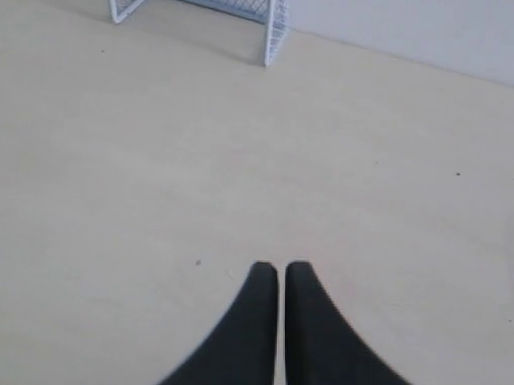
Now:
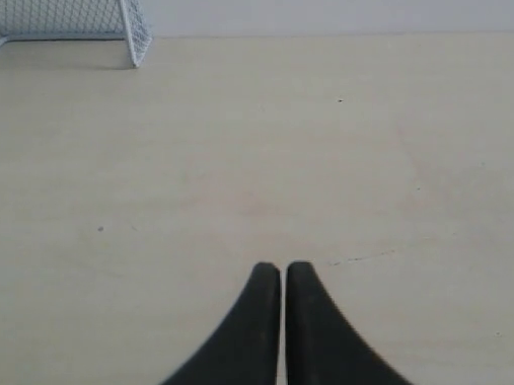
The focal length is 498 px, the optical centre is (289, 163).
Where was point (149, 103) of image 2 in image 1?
[270, 118]
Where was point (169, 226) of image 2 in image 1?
hidden
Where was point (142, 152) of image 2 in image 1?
[251, 180]
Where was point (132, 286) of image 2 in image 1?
hidden
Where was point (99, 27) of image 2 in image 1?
[242, 5]
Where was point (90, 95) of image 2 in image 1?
[217, 90]
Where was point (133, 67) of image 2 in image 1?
[264, 64]
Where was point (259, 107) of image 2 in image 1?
[374, 156]
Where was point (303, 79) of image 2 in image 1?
[428, 131]
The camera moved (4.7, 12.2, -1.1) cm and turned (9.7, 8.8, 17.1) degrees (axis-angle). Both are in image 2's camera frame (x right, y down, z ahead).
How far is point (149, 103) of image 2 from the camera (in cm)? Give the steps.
In image 1: (270, 118)
Lens distortion: small
Without the rotation = (270, 118) rotated by (-9.7, -8.8, -17.1) degrees = (193, 221)
Disparity in y = 221 - 103 = 118 px
Pixels from centre = 221 - 163 = 58 px
Depth = (focal length * move down - pixels from centre * move ahead) / disparity = (498 * 12.2 - 58 * (-1.1)) / 118 = (6075.6 - (-63.8)) / 118 = 6139.4 / 118 = 52.0 cm
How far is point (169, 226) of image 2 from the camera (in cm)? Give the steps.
In image 1: hidden, so can't triangulate
Depth ≈ 37.9 cm
